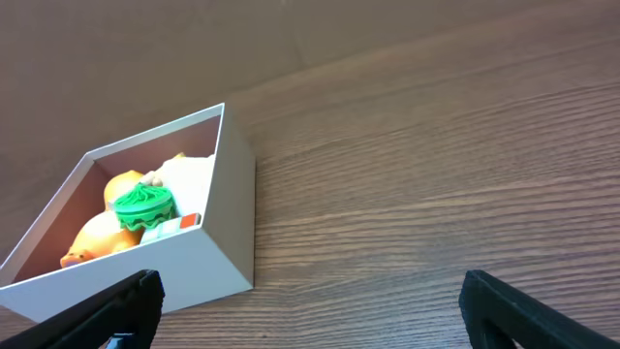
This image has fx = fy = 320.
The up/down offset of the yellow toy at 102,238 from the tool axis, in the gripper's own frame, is 11 cm down.
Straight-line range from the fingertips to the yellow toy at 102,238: 28 cm.
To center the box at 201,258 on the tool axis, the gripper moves 8 cm to the left and 9 cm down.
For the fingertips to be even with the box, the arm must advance 12 cm.
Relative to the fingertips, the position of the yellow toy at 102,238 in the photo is higher.
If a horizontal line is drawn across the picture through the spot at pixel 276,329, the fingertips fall above it.
